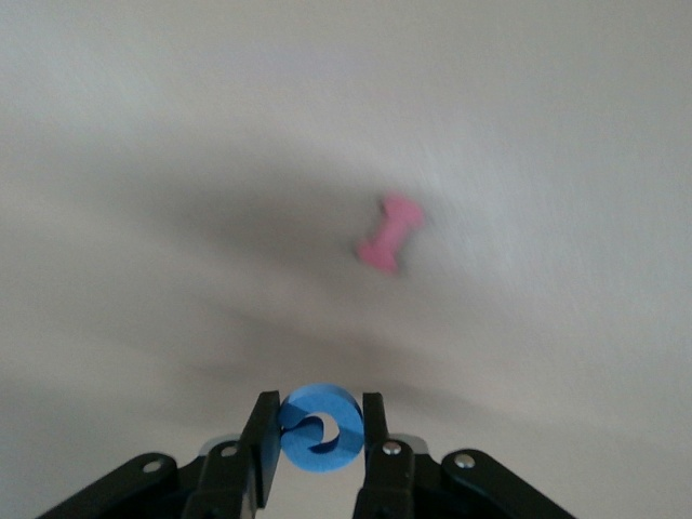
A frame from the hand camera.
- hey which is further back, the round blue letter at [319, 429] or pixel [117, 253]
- Pixel [117, 253]
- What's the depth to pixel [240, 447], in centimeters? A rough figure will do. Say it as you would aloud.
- Twelve centimetres
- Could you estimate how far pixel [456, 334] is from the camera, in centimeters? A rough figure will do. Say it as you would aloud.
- Eighteen centimetres
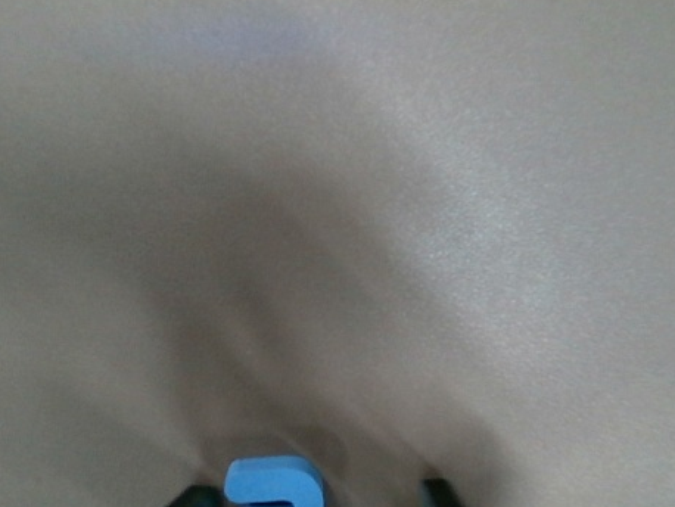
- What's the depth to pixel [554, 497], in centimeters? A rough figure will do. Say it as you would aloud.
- Fourteen centimetres
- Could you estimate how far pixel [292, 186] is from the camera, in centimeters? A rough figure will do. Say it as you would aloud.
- Fourteen centimetres
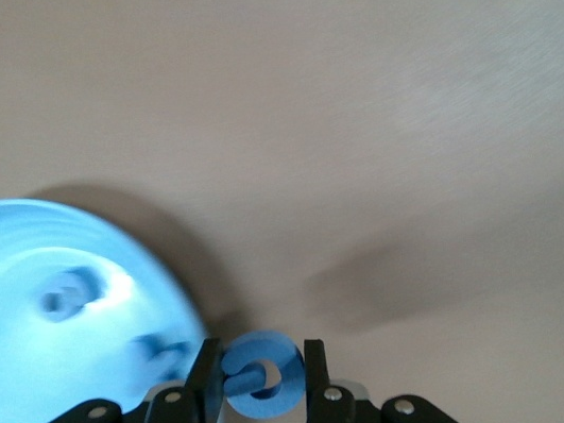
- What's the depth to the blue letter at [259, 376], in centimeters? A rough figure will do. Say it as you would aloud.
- Fifteen centimetres
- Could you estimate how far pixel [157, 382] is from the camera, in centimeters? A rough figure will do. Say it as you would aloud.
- Twenty-two centimetres
